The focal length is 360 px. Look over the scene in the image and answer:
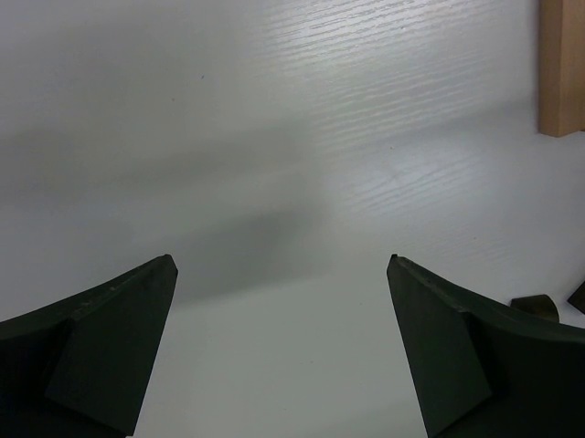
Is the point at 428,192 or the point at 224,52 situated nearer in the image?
the point at 224,52

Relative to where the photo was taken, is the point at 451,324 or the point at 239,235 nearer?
the point at 451,324

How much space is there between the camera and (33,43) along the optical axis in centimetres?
15.9

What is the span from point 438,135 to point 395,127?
0.089 ft

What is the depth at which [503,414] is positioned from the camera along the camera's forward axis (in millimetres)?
71

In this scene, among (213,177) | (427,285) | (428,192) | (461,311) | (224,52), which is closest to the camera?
(461,311)

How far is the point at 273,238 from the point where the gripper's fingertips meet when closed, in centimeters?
6.9

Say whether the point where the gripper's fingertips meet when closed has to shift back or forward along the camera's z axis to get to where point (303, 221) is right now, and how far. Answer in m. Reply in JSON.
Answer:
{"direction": "forward", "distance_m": 0.066}

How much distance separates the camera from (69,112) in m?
0.17

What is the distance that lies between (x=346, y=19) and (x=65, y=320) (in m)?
0.17

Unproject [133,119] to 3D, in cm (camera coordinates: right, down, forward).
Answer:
(-8.1, -5.0, 17.8)

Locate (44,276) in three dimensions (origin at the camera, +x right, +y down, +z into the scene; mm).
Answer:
(-146, 33, 206)

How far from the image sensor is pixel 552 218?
243mm

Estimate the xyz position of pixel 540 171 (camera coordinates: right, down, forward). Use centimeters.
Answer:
(15.5, -3.1, 22.5)

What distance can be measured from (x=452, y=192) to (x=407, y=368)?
0.491ft

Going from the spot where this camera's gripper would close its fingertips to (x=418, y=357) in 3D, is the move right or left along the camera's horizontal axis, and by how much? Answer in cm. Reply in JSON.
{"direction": "right", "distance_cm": 4.7}

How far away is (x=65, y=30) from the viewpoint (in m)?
0.16

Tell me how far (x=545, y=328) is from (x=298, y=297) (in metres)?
0.18

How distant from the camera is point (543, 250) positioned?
254 millimetres

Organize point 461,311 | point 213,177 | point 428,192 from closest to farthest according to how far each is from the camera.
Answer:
1. point 461,311
2. point 213,177
3. point 428,192

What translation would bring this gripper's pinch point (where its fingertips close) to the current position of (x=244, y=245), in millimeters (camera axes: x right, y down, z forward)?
(-24, -3, 67)

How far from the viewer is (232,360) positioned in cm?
25.5

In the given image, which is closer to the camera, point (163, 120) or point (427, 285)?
point (427, 285)

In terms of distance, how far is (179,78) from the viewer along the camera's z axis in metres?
0.17

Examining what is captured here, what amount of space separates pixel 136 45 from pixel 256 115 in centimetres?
6.3

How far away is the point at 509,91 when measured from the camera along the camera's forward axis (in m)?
0.20

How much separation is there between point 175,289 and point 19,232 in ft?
0.29
